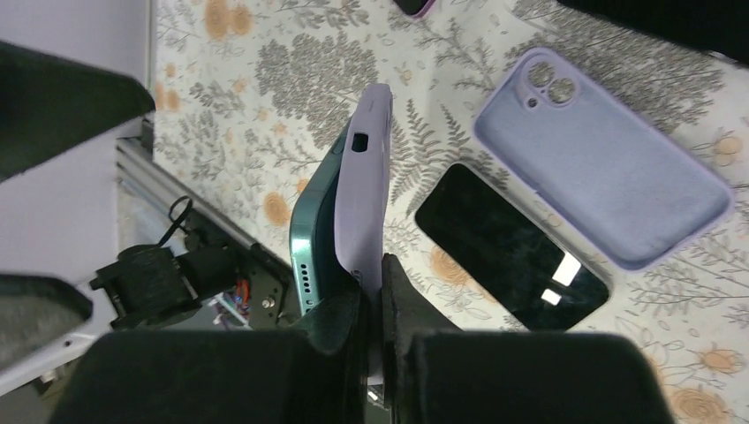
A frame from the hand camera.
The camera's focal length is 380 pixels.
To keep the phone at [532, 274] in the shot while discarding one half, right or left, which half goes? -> Left.
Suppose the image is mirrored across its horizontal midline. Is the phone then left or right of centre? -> Right.
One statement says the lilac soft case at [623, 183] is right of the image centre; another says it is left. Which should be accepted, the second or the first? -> The first.
